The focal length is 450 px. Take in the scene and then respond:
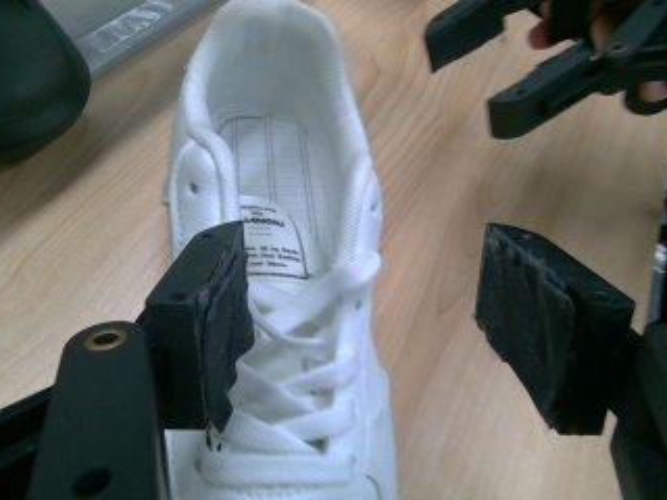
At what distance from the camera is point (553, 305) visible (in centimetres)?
7.8

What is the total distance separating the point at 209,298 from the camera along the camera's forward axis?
0.077 meters

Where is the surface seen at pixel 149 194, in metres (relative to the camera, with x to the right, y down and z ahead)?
(-0.096, -0.029, 0.232)

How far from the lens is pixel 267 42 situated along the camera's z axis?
19.1cm

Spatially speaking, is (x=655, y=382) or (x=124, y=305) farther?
(x=124, y=305)

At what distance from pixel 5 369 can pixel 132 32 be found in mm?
204

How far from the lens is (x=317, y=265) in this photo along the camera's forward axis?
0.181 metres

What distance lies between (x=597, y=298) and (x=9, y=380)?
20.6 cm

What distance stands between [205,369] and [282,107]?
0.533 ft

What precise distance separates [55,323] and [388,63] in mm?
283

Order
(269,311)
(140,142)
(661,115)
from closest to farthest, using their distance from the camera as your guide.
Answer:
(269,311) < (140,142) < (661,115)

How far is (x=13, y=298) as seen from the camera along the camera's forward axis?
19.0cm

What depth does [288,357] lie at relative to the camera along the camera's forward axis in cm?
13.8

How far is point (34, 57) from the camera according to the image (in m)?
0.204

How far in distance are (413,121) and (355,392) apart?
233 millimetres

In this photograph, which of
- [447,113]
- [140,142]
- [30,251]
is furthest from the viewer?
[447,113]

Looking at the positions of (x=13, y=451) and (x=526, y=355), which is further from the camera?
(x=526, y=355)

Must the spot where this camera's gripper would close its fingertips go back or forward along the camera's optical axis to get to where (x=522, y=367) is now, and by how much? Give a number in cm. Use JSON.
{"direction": "back", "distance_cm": 2.3}

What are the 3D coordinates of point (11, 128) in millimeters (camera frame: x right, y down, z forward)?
(-137, -52, 187)

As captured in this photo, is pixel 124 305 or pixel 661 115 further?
pixel 661 115

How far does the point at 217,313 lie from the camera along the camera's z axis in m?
0.081

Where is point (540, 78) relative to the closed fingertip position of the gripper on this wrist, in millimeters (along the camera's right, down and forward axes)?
(72, -67, 61)

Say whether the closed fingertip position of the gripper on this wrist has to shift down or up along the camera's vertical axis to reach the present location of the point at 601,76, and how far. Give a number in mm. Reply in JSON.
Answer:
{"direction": "up", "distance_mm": 68}

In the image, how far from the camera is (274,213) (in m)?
0.188

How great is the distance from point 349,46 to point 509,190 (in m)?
0.158

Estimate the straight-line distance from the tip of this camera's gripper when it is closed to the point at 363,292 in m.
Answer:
0.034

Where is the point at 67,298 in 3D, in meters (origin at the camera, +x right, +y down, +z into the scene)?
(-0.119, 0.022, 0.197)
